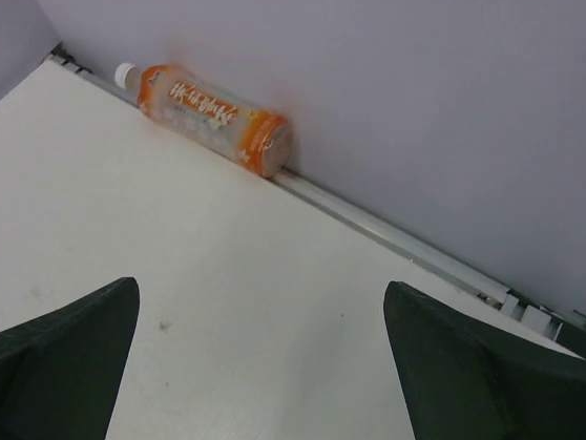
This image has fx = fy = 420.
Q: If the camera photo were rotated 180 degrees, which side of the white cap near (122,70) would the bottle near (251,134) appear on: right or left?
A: Left.
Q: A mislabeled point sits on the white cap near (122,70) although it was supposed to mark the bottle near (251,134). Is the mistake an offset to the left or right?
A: Left.
